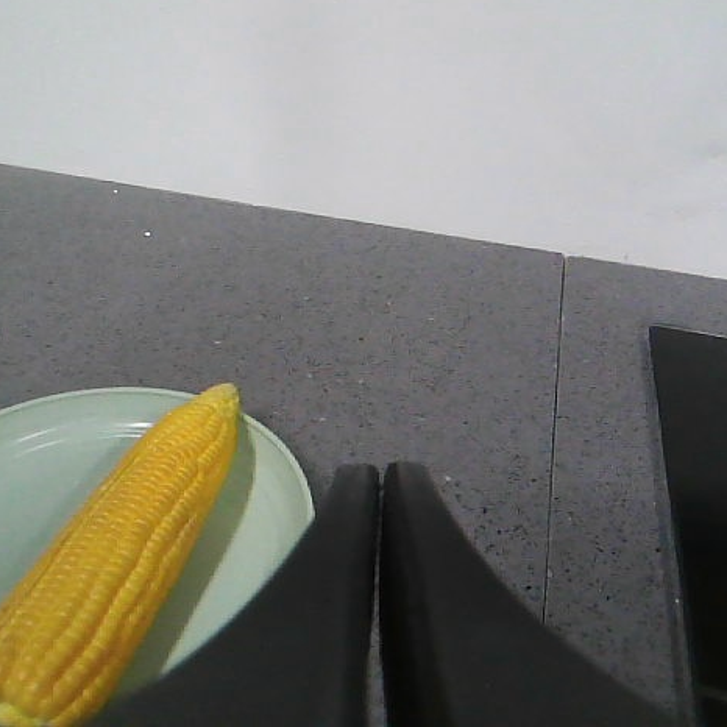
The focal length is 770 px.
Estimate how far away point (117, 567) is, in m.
0.29
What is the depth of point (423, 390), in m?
0.47
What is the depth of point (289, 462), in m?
0.37
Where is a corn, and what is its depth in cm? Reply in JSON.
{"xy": [52, 652], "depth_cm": 25.9}
